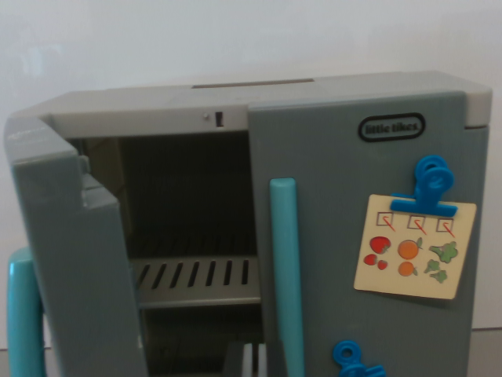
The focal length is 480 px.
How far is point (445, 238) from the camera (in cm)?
33.3
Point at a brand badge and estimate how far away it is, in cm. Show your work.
Pixel: (392, 127)
Endpoints: (358, 130), (424, 124)
Apparent size = sqrt((424 - 358)^2 + (130 - 124)^2) = 66 px
Physical size ≈ 4.3 cm
Distance = focal length * physical size / apparent size = 480 * 4.3 / 66 = 31.3 cm
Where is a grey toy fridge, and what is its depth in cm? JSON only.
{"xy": [260, 110], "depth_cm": 31.7}
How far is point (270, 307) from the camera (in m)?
0.353
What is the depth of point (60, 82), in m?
0.544
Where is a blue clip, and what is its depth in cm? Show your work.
Pixel: (429, 188)
Endpoints: (423, 213), (429, 156)
Apparent size = sqrt((429 - 423)^2 + (213 - 156)^2) = 57 px
Physical size ≈ 3.8 cm
Distance = focal length * physical size / apparent size = 480 * 3.8 / 57 = 32.0 cm
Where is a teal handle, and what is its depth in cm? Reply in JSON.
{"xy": [286, 275], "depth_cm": 32.8}
